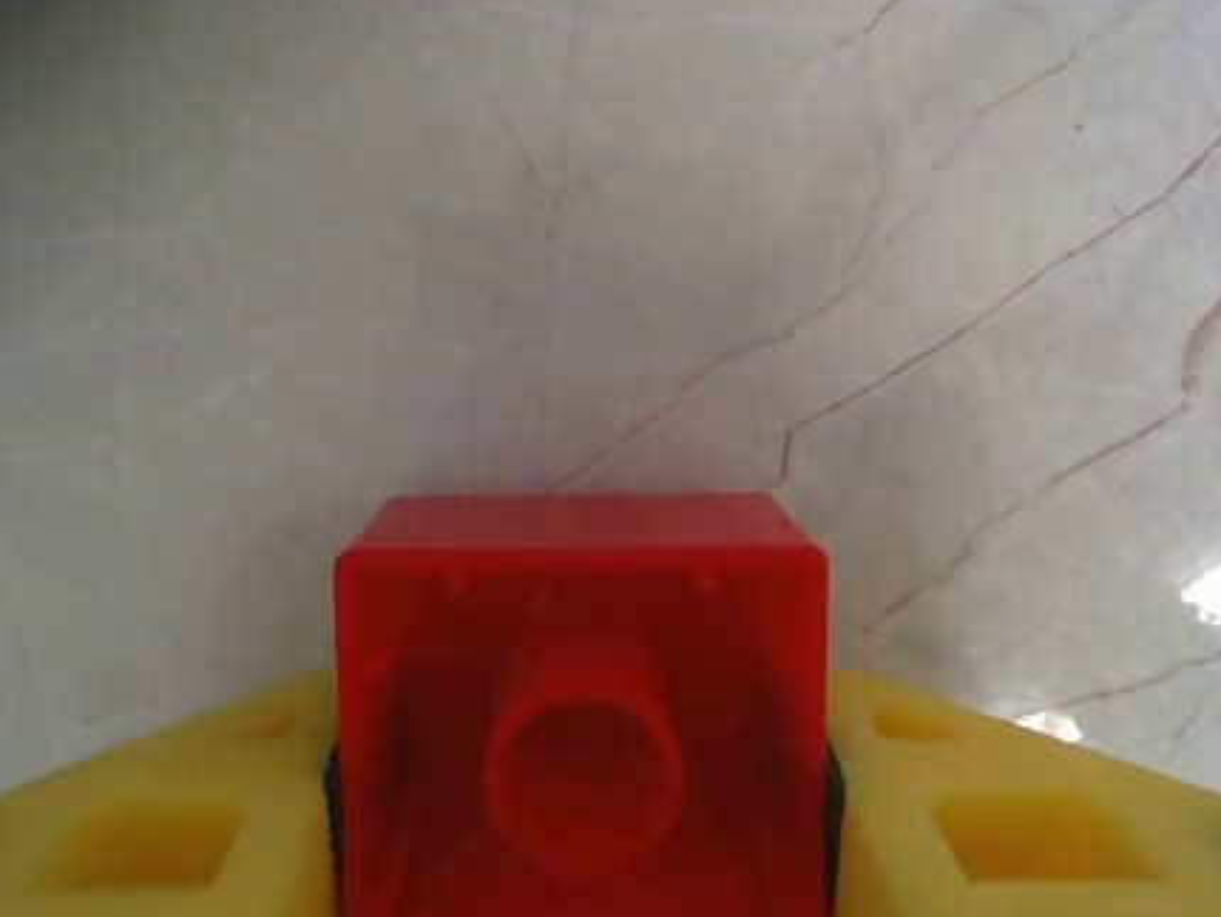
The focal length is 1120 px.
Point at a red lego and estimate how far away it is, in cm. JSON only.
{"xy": [580, 677], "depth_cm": 7.1}
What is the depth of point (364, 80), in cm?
9.3
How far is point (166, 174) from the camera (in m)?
0.09
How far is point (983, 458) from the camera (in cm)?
9.4
